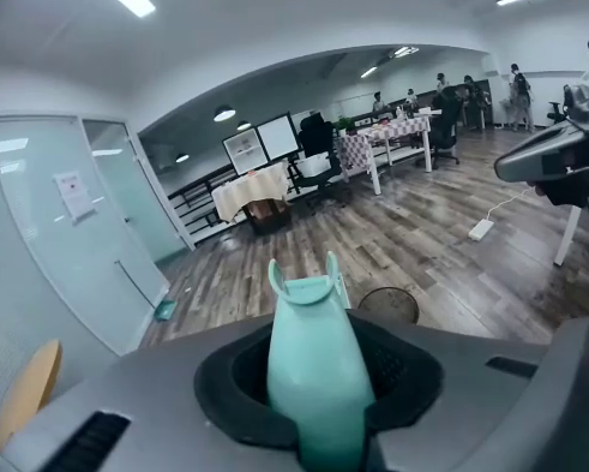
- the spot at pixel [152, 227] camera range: 2.60 m
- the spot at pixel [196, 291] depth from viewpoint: 1.81 m
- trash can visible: True
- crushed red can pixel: Not in this picture
